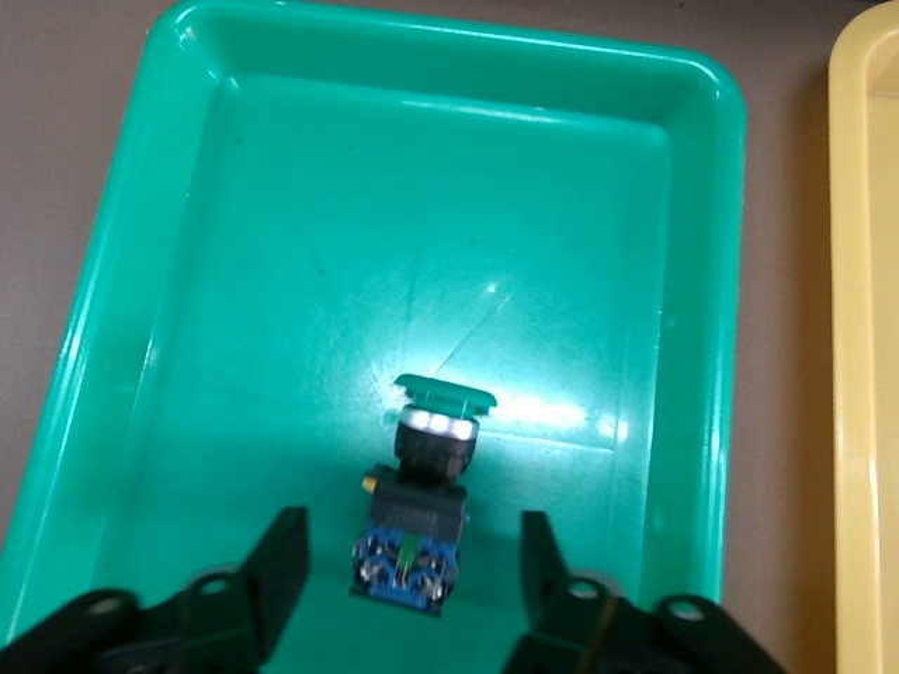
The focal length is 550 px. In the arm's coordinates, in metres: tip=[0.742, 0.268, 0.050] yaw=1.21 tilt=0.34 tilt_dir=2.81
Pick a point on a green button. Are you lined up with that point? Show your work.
Green button: at (429, 450)
Going straight down, the gripper lands at: (421, 528)
Gap right in the image ~ 0.003 m
Gap up in the image ~ 0.026 m
Image right, in the arm's axes = (cos(yaw), sin(yaw)) = (cos(1.21), sin(1.21)) = (0.353, 0.936)
Image up, in the arm's axes = (-sin(yaw), cos(yaw)) = (-0.936, 0.353)
Move = gap right * image right + gap up * image up = 0.003 * (0.353, 0.936) + 0.026 * (-0.936, 0.353) = (-0.023, 0.012) m
Goal = tip + move = (0.742, 0.268) + (-0.023, 0.012) = (0.719, 0.280) m
Distance to move = sqrt((-0.023)**2 + 0.012**2) = 0.026 m
Lined up (within 0.02 m)? 0.026 >= 0.02, so no
